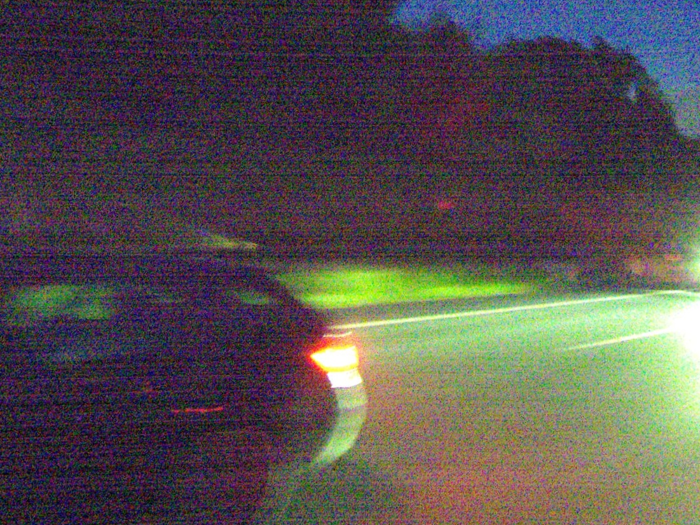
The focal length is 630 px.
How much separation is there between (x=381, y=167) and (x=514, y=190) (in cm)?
915

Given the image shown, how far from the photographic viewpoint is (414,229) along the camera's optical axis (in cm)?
2256

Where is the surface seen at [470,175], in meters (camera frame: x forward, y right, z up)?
(29.94, 5.80, 4.05)

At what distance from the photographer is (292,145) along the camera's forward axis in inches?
977

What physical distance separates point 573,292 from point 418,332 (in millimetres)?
9477

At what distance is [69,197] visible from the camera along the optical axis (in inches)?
650

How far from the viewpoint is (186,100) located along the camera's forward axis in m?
24.3

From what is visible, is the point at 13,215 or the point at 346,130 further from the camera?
the point at 346,130

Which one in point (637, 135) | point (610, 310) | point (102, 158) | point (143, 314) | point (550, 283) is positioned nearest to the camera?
point (143, 314)

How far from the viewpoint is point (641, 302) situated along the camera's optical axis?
50.2 feet

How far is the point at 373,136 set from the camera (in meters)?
29.8

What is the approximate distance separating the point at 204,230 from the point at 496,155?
698 inches

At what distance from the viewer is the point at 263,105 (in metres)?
23.8

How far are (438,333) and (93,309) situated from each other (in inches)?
310

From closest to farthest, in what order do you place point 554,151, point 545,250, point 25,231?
point 25,231 < point 545,250 < point 554,151

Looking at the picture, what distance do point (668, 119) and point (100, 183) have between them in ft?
201

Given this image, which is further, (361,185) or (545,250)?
(545,250)

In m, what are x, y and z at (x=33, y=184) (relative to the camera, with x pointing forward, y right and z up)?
(16.62, -8.06, 1.93)

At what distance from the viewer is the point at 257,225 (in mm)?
19193

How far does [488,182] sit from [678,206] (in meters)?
18.6

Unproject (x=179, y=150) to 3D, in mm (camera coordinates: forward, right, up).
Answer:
(21290, -5631, 3579)

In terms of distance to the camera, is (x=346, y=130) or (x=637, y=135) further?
(x=637, y=135)

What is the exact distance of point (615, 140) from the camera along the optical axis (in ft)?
183
